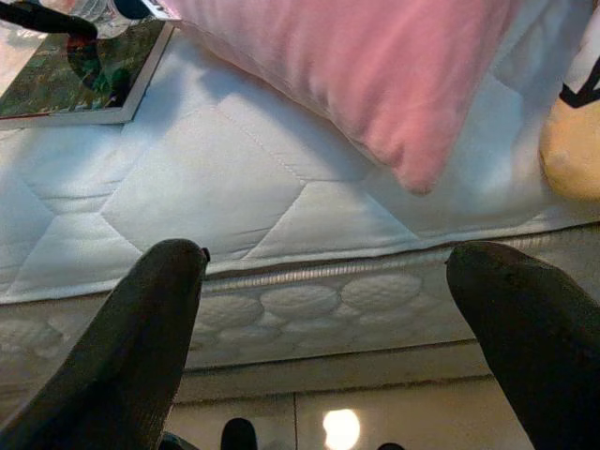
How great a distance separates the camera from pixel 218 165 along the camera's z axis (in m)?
0.26

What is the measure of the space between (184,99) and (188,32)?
4.7 cm

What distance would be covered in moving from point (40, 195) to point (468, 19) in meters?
0.30

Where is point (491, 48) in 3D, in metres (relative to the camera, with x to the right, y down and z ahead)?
(0.074, -0.067, 0.144)

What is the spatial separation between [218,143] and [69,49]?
0.641ft

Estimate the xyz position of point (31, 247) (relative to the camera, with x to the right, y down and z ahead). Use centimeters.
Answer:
(-19.9, 1.8, 28.4)

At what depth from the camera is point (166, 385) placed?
0.235 feet

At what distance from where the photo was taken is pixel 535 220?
0.24m

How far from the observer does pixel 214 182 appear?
10.09 inches

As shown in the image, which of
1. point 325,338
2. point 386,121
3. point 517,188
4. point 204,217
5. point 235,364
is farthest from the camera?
point 235,364

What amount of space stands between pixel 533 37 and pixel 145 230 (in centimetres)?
27.2

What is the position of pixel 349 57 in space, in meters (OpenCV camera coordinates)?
(0.020, -0.067, 0.153)

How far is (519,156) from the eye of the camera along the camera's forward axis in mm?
221

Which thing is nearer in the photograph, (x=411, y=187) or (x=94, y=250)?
(x=411, y=187)

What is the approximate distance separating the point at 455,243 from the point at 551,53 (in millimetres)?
124

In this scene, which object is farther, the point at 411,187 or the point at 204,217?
the point at 204,217

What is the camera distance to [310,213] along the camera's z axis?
25.2cm

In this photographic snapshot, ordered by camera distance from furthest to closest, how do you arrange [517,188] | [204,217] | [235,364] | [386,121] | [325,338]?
[235,364] → [325,338] → [204,217] → [517,188] → [386,121]

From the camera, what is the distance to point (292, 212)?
254 millimetres

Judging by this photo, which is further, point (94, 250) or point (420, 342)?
point (420, 342)

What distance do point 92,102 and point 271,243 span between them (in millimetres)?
174

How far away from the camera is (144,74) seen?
0.29 metres

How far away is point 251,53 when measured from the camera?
20.2 cm
